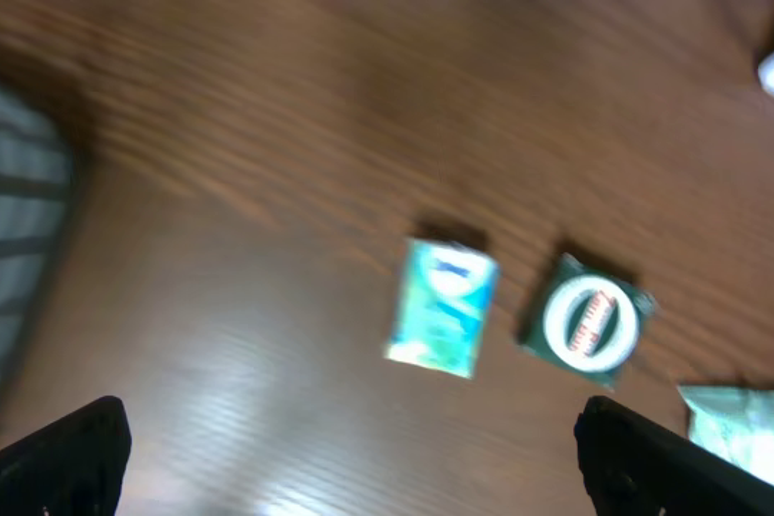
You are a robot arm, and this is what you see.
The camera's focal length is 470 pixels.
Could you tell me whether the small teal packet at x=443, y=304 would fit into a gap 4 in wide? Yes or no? Yes.
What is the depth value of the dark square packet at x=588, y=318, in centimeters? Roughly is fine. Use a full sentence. The estimated depth of the dark square packet at x=588, y=318 from the camera is 28 cm.
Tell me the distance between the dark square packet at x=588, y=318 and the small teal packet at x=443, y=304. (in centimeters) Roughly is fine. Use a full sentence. As the crow flies, the dark square packet at x=588, y=318 to the small teal packet at x=443, y=304 is 9 cm.
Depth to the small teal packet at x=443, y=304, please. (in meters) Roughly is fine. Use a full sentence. The depth of the small teal packet at x=443, y=304 is 0.28 m.
